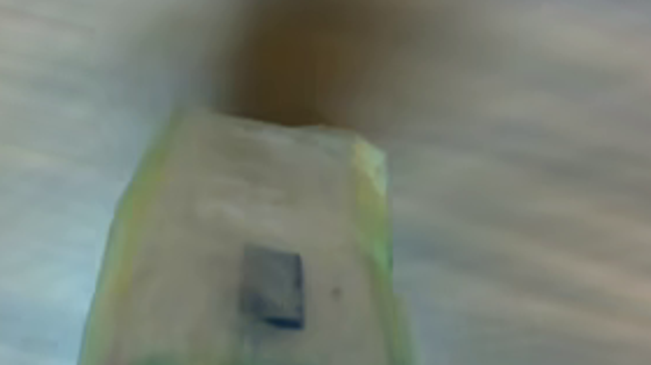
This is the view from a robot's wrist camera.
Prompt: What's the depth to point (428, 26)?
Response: 0.110m

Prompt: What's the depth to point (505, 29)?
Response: 0.111m

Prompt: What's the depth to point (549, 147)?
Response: 0.118m

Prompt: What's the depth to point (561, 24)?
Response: 0.110m

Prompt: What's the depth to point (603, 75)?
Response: 0.113m

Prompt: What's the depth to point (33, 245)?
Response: 0.124m

